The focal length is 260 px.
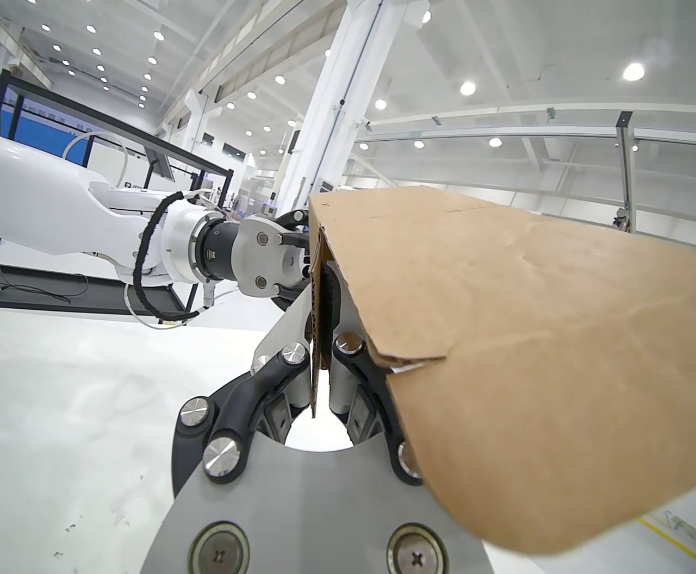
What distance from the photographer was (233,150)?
5871mm

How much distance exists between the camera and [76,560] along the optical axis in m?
0.171

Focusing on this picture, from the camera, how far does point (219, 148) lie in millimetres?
5843

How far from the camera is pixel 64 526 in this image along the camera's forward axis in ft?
0.618

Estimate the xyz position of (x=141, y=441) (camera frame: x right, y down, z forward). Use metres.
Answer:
(-0.197, 0.169, 0.285)

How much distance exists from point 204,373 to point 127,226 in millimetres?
268

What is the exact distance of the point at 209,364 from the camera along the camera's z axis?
0.454m

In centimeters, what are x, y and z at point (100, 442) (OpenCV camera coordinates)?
(-22.8, 16.0, 26.6)

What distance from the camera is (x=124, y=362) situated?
1.261 ft

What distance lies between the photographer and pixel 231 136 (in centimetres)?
585.6

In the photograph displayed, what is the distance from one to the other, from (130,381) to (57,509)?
0.176 metres

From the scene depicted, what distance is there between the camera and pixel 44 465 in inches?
8.78

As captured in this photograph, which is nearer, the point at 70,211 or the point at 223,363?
the point at 70,211

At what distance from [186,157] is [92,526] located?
1179mm

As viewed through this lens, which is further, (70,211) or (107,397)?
(107,397)

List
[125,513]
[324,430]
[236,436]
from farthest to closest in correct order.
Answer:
[324,430]
[125,513]
[236,436]

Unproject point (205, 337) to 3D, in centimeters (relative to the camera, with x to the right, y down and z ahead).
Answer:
(-23.4, 10.3, 52.5)

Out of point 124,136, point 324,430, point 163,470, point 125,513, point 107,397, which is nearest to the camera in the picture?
point 125,513

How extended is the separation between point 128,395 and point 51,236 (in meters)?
0.211

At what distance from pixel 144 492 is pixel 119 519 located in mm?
29

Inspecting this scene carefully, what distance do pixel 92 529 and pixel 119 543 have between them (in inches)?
1.01

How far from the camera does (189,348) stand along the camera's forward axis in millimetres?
474
